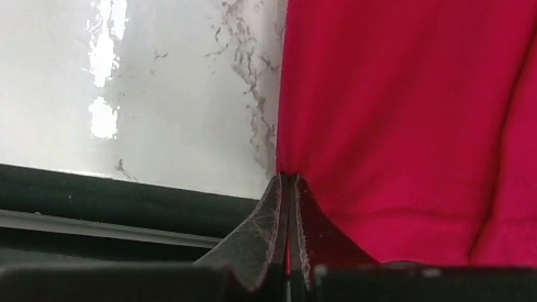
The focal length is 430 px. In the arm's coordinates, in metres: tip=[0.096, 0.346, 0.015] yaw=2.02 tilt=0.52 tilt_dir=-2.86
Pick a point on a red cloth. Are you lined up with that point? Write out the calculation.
Red cloth: pixel (463, 100)
Where the gripper would land: (288, 185)
Error right in the picture ≈ 0.060 m
Error up in the picture ≈ 0.029 m
Picture right, in the arm's axes = (cos(yaw), sin(yaw)) = (cos(2.02), sin(2.02)) = (-0.434, 0.901)
Picture up, in the arm's axes = (-sin(yaw), cos(yaw)) = (-0.901, -0.434)
Move = error right × picture right + error up × picture up = 0.060 × (-0.434, 0.901) + 0.029 × (-0.901, -0.434) = (-0.052, 0.041) m
Target = tip + move = (0.096, 0.346) + (-0.052, 0.041) = (0.044, 0.387) m
Distance to move = √((-0.052)² + 0.041²) = 0.066 m
Lined up (within 0.02 m)? 0.066 ≥ 0.02, so no
